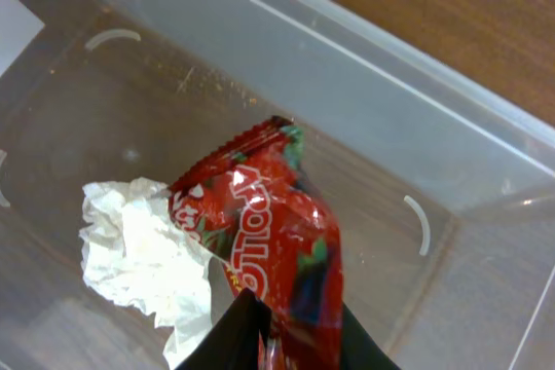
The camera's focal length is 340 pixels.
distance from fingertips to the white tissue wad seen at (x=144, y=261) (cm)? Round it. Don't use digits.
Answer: ten centimetres
